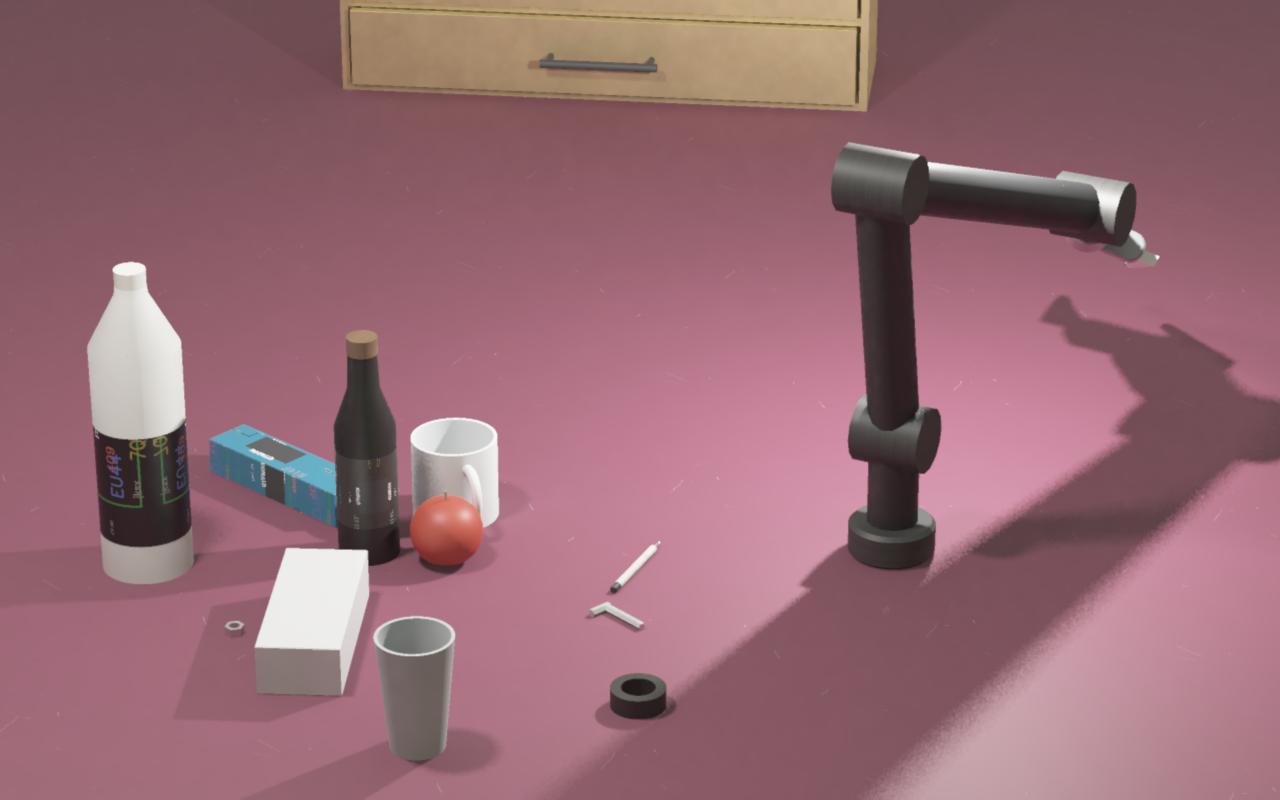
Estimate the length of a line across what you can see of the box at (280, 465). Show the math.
True span ≈ 5.8 cm
Opposite edges: (267, 496), (290, 445)
Apparent span = √((290 − 267)² + (496 − 445)²) = 56 px
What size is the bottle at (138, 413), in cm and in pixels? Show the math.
True span ≈ 31.9 cm
Opposite edges: (128, 263), (150, 583)
Apparent span = √((150 − 128)² + (583 − 263)²) = 321 px
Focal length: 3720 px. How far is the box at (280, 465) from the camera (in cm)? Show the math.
Depth = focal length × true span / apparent span = 3720 × 5.8 / 56 = 385.3 cm
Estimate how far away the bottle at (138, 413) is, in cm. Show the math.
Depth = focal length × true span / apparent span = 3720 × 31.9 / 321 = 369.7 cm
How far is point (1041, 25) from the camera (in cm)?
500.5
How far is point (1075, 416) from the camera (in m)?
3.907
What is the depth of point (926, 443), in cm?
356.0
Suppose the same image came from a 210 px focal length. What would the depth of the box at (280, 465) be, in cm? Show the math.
Depth = focal length × true span / apparent span = 210 × 5.8 / 56 = 21.8 cm
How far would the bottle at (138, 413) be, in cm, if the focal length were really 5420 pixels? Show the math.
Depth = focal length × true span / apparent span = 5420 × 31.9 / 321 = 538.6 cm
